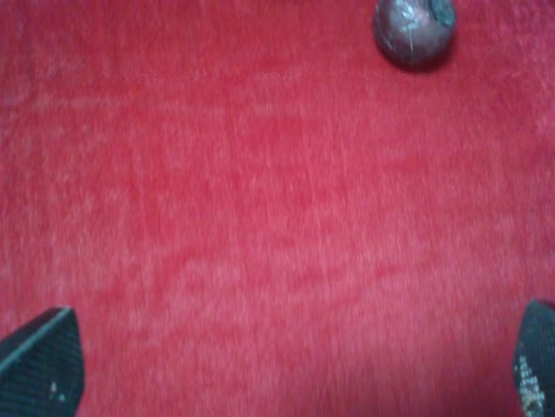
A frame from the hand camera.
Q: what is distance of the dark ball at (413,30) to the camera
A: 373 millimetres.
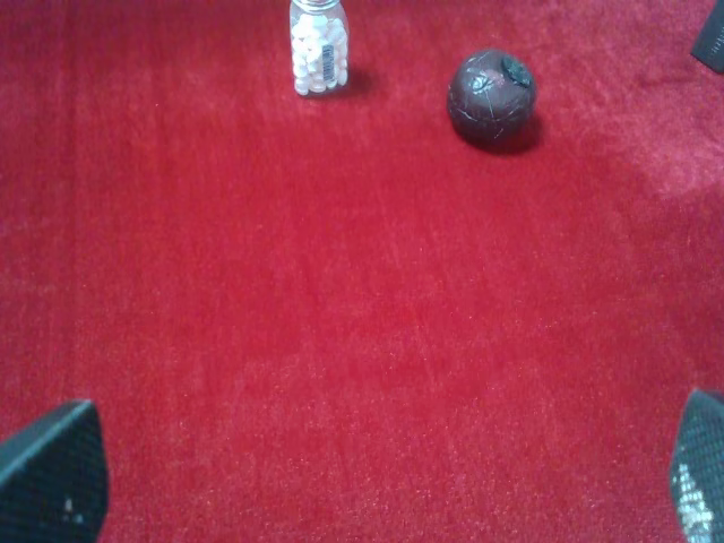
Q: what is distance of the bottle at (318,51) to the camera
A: 470 millimetres.
